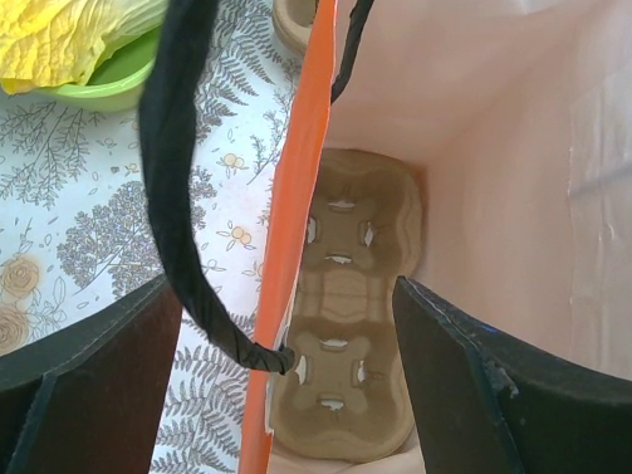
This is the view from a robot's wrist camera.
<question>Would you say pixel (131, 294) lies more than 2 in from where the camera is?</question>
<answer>yep</answer>
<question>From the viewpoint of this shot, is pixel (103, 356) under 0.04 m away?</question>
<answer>nope</answer>
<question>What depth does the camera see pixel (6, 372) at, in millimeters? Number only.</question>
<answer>74</answer>
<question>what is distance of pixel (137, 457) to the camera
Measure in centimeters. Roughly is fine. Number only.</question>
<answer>11</answer>
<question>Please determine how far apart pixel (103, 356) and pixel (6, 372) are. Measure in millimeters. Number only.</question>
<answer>18</answer>
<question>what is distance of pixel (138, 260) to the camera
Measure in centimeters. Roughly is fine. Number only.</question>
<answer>37</answer>
